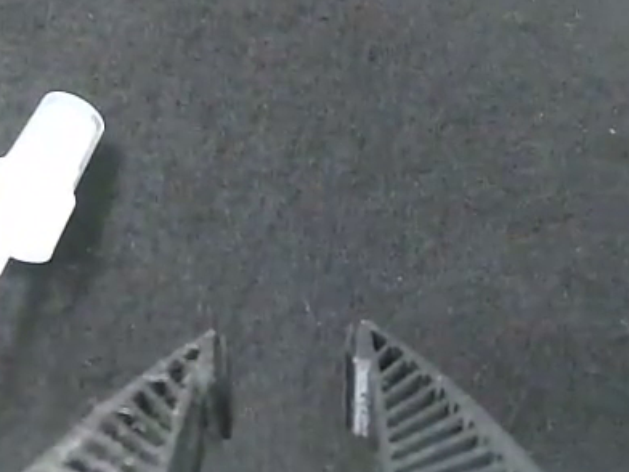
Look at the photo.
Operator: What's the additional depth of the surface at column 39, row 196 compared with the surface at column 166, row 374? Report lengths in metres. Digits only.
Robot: 0.057
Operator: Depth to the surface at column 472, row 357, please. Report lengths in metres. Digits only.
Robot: 0.181
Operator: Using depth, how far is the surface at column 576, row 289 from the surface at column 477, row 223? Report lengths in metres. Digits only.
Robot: 0.030
